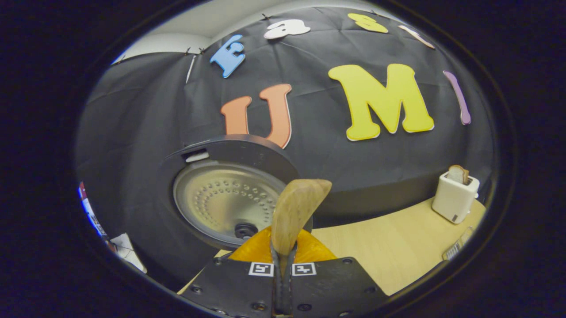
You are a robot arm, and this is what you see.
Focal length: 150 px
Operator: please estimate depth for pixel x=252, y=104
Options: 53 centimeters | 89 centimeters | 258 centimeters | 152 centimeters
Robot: 53 centimeters
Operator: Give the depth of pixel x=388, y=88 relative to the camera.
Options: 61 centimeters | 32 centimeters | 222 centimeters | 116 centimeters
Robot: 32 centimeters
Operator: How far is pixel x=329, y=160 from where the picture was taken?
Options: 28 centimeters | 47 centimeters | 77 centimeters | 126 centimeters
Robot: 47 centimeters
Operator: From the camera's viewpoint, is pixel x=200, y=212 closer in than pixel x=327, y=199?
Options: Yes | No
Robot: Yes
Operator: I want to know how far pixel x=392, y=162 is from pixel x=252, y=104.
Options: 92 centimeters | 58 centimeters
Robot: 58 centimeters
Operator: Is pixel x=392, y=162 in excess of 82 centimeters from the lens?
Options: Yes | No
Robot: No
